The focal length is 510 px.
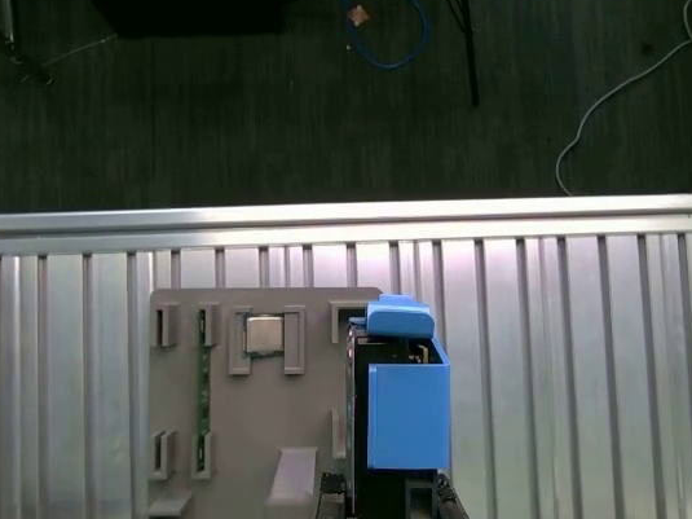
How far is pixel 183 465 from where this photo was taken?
17.19 inches

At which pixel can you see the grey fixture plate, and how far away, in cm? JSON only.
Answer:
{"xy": [268, 413], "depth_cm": 44.5}

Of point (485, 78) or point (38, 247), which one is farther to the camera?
point (485, 78)

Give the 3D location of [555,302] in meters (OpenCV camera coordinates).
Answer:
(0.195, 0.040, 0.470)

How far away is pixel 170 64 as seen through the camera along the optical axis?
4.319 feet

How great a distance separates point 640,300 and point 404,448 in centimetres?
43.9

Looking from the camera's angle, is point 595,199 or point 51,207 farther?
point 51,207

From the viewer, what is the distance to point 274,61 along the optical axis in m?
1.324

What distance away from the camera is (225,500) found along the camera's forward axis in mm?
437

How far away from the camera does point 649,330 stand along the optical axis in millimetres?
469

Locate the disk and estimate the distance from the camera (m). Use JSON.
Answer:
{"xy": [408, 401], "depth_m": 0.122}

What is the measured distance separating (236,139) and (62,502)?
1005 millimetres

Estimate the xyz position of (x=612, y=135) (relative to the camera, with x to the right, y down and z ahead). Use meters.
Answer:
(0.709, -0.330, 1.346)

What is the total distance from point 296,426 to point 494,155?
3.492ft

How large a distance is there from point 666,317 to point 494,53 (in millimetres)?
1071

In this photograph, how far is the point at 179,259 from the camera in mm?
465

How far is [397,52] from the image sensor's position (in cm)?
133.9

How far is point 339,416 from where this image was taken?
44.5 cm

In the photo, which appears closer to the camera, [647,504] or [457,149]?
[647,504]
